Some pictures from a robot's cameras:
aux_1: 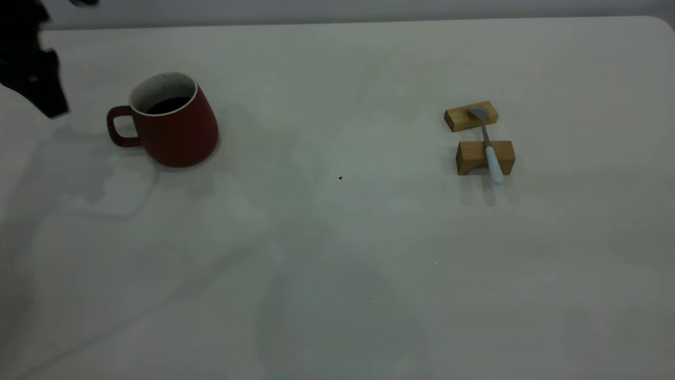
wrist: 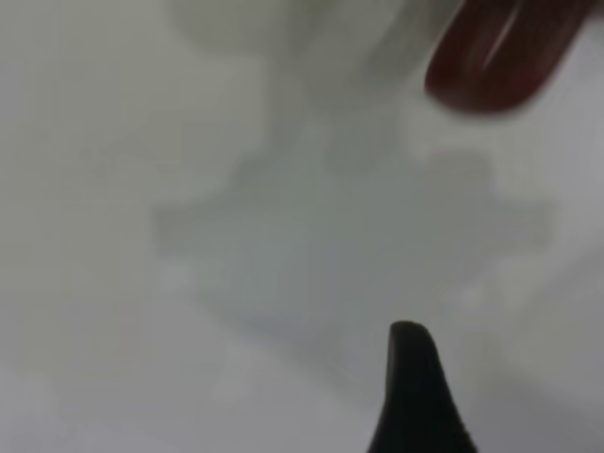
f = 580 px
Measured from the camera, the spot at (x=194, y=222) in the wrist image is 26cm away.
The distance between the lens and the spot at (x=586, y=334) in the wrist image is 27cm.
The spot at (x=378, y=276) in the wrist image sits 27cm from the camera.
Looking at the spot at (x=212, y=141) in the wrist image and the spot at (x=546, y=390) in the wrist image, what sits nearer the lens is the spot at (x=212, y=141) in the wrist image.
